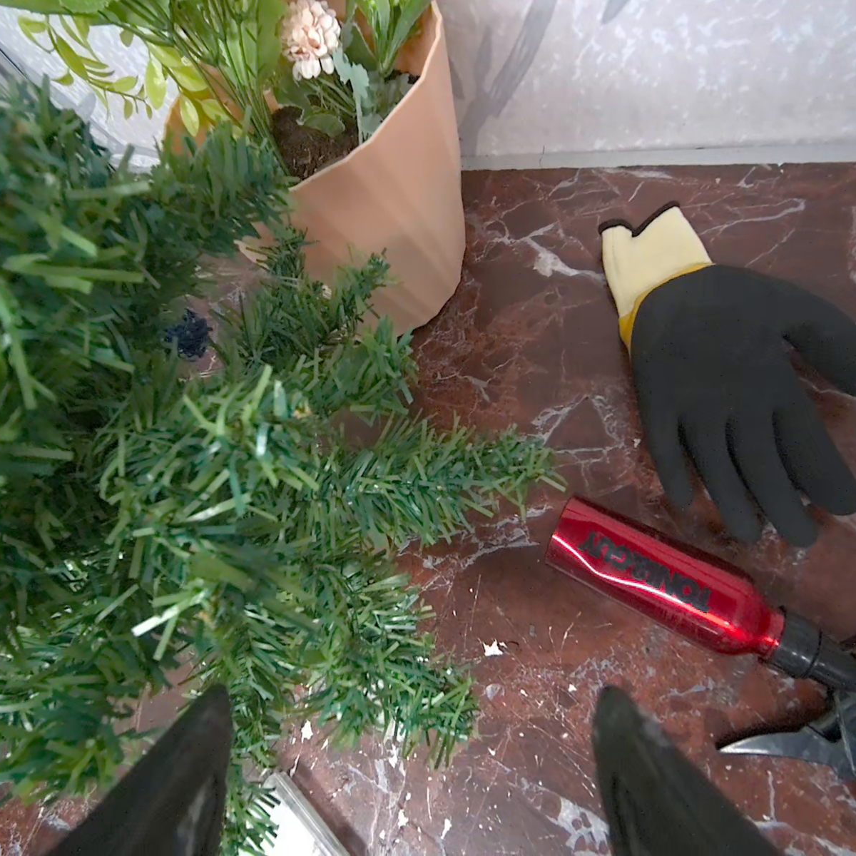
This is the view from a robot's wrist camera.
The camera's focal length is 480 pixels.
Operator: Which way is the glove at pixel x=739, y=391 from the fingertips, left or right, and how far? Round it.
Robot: To line the gripper up with the glove at pixel x=739, y=391, it needs to move 20 cm to the right.
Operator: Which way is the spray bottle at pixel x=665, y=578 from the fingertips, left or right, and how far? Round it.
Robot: To line the gripper up with the spray bottle at pixel x=665, y=578, it needs to move 14 cm to the right.
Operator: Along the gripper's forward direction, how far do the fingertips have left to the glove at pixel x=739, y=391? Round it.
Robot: The forward offset of the glove at pixel x=739, y=391 from the gripper's fingertips along the tool axis is 22 cm.
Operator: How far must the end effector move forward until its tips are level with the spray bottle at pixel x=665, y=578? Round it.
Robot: Along the gripper's pointing direction, the spray bottle at pixel x=665, y=578 lies ahead of the fingertips by 14 cm.
